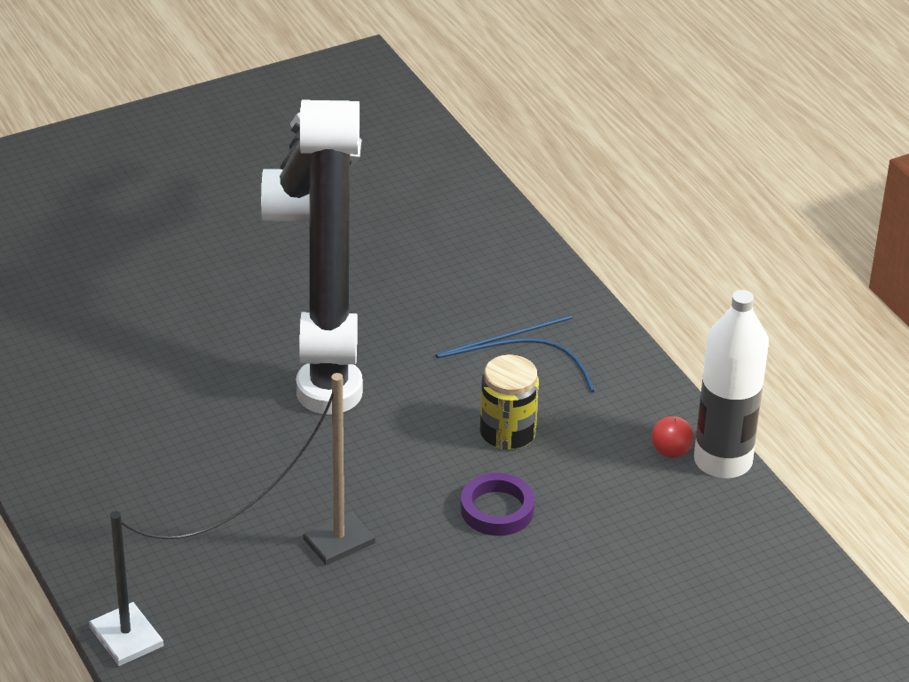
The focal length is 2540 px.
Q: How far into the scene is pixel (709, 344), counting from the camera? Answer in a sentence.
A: In camera coordinates, pixel (709, 344) has a depth of 3.62 meters.
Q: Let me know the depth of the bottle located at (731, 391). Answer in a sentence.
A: In camera coordinates, the bottle located at (731, 391) has a depth of 3.64 meters.
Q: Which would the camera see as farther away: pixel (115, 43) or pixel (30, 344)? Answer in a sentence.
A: In terms of distance to the camera, between pixel (115, 43) and pixel (30, 344) the larger belongs to pixel (115, 43).
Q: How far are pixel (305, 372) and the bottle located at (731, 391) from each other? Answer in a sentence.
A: Measured point to point, pixel (305, 372) and the bottle located at (731, 391) are 0.66 meters apart.
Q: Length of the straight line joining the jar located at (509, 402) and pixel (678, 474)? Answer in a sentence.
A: The vector from the jar located at (509, 402) to pixel (678, 474) has a length of 0.28 meters.
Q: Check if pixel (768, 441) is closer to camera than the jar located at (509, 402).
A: Nope.
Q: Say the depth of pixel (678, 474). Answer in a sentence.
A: The estimated depth of pixel (678, 474) from the camera is 3.76 meters.
